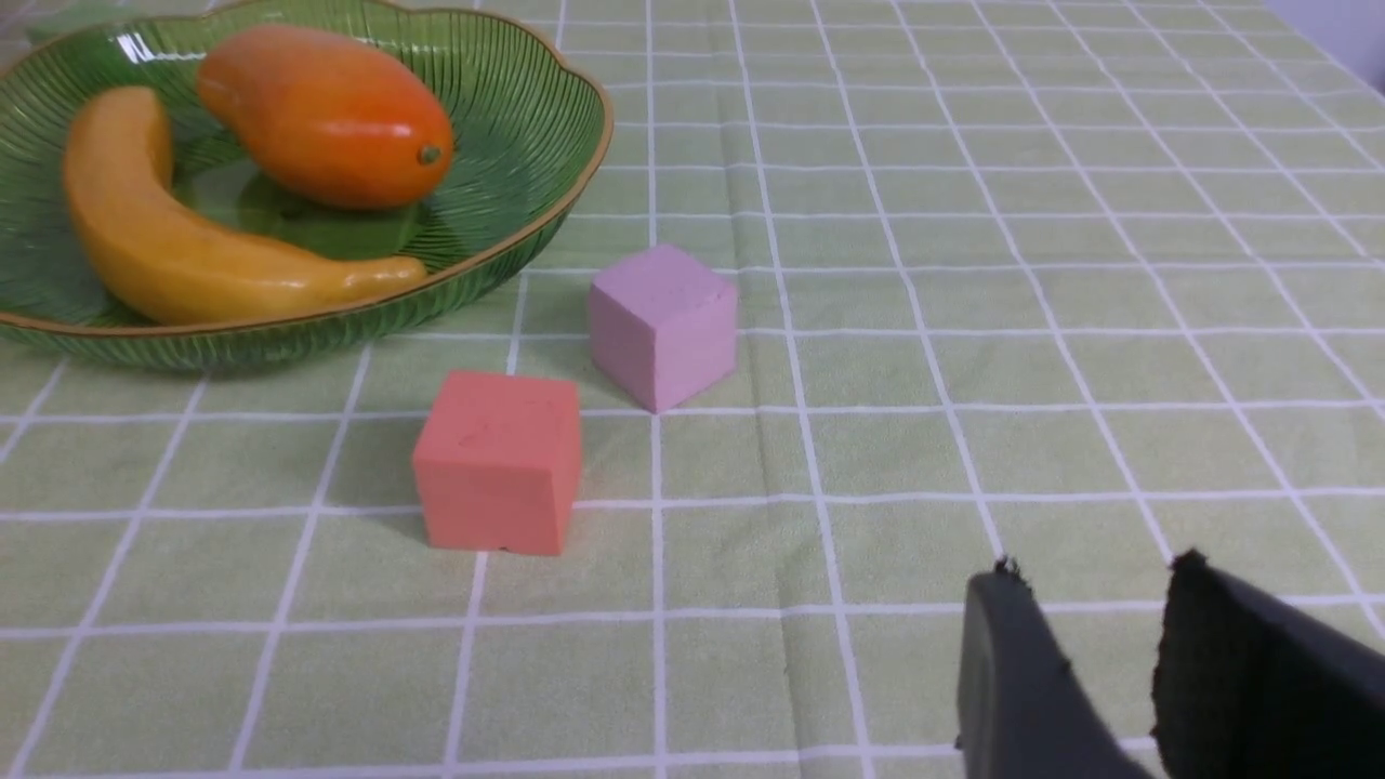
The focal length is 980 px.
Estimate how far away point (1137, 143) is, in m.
0.482
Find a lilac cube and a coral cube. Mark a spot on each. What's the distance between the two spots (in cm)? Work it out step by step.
Lilac cube: at (662, 324), depth ≈ 30.0 cm
Coral cube: at (498, 460), depth ≈ 25.3 cm
Difference across the image ≈ 5.6 cm
Depth difference = 30.0 - 25.3 = 4.7 cm
Distance = √(difference across the image² + depth difference²) = √(5.6² + 4.7²) = 7.3 cm
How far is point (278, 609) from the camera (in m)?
0.262
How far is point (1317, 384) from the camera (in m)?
0.348
